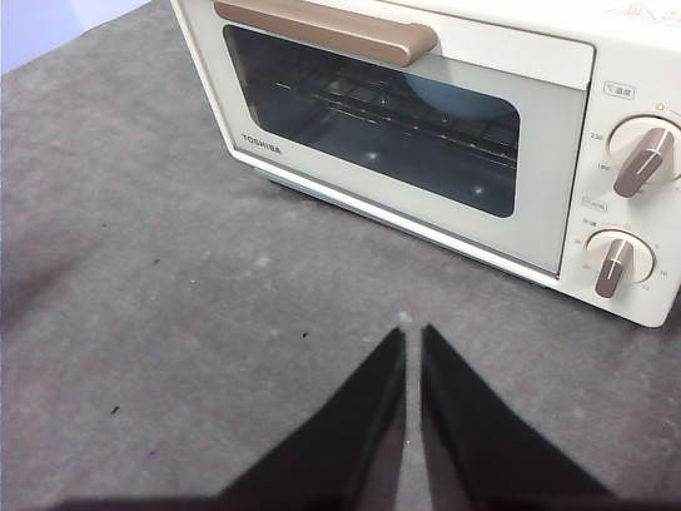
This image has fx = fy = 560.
The beige handle: lateral and vertical shift needed to align the TCP? [inches]
1.3 to the left, 2.1 up
Depth reading at the beige handle? [inches]
11.3
